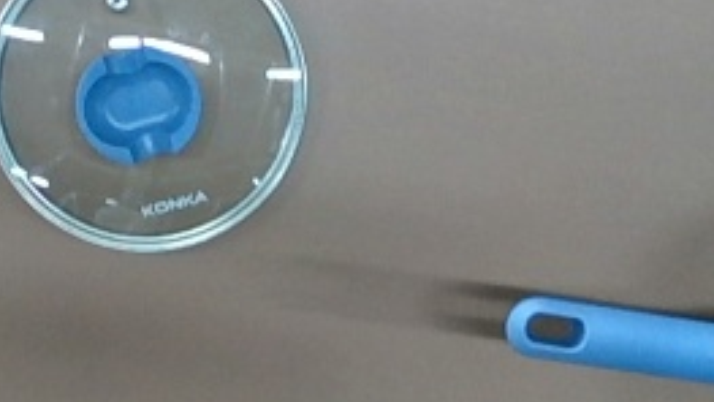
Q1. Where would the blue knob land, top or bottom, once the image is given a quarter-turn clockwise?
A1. top

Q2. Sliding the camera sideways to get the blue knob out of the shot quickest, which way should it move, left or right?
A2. right

